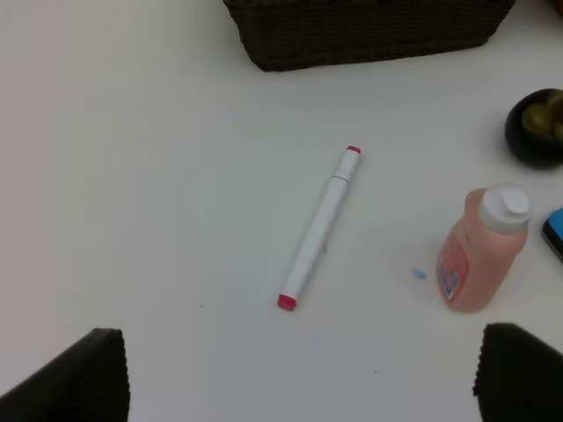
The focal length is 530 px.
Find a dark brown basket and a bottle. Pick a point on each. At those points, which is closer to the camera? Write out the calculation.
Dark brown basket: pixel (286, 34), depth ≈ 45.2 cm
Bottle: pixel (486, 241), depth ≈ 31.1 cm
Comparison: 31.1 < 45.2
Answer: bottle
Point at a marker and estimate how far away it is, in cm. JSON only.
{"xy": [313, 245], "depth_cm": 38.7}
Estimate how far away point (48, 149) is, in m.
0.449
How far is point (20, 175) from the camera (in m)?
0.434
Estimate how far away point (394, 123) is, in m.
0.465
